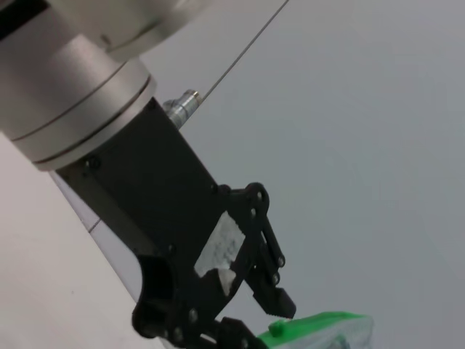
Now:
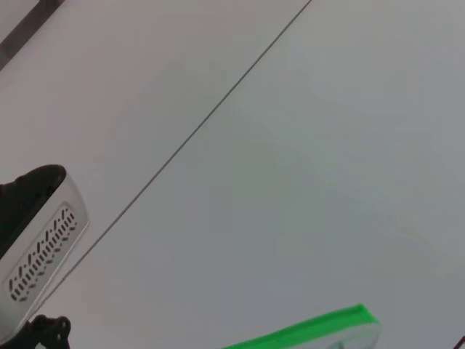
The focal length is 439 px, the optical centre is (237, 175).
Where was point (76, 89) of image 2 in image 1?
out of view
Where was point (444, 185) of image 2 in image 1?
out of view
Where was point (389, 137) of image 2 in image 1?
out of view
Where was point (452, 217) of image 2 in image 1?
out of view
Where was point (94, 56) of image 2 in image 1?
out of view
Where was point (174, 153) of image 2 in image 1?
[262, 22]
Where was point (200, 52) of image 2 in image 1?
out of view
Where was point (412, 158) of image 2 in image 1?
out of view
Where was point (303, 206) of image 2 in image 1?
[421, 71]
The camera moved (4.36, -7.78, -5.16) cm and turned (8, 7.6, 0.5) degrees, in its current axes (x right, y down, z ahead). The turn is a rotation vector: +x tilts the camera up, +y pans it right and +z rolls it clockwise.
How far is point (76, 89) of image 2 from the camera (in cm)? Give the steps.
Same point in image 1: out of view, so can't triangulate
Depth by eye: about 70.1 cm
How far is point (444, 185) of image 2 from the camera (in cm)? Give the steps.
Same point in image 1: out of view, so can't triangulate
Depth by eye: about 48.2 cm
